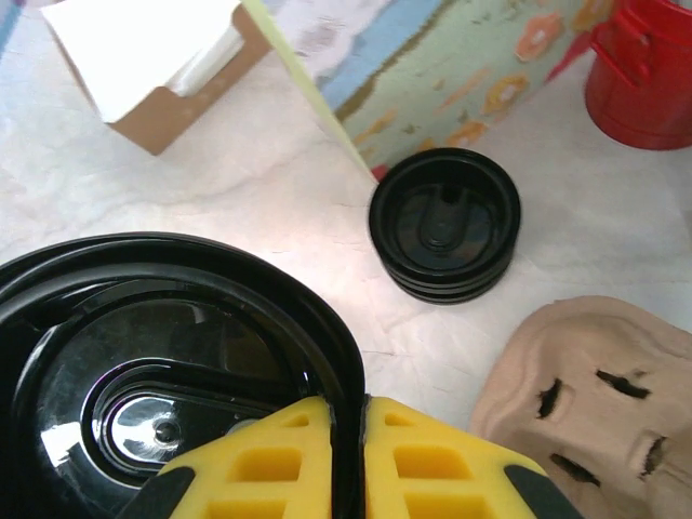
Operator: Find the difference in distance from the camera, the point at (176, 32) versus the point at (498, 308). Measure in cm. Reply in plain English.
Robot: Roughly 9.8 cm.
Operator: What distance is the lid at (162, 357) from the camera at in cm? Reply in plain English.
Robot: About 9.9 cm.
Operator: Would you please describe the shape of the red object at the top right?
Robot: It is rounded like a small bucket or pot.
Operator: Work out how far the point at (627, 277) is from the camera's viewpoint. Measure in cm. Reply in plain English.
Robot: 26.5 cm.
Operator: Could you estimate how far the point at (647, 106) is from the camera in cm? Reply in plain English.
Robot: The point at (647, 106) sits about 24.3 cm away.
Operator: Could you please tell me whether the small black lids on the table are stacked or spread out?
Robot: Stacked
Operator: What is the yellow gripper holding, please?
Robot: A black plastic lid
